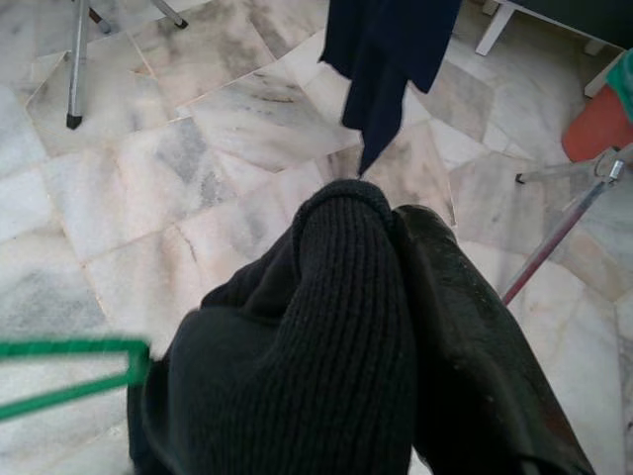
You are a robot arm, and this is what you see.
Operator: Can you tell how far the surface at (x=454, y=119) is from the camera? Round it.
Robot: around 117 centimeters
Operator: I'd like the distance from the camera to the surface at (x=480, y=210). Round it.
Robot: around 103 centimeters
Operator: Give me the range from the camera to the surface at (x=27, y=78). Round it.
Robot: around 96 centimeters
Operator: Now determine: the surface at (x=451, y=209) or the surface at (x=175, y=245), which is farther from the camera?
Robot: the surface at (x=451, y=209)
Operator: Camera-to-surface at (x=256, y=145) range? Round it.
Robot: around 100 centimeters
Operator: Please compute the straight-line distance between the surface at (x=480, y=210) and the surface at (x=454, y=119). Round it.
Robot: around 30 centimeters
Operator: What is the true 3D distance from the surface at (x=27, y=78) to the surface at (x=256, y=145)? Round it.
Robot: around 57 centimeters
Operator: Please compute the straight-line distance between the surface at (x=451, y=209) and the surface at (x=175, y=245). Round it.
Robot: around 67 centimeters
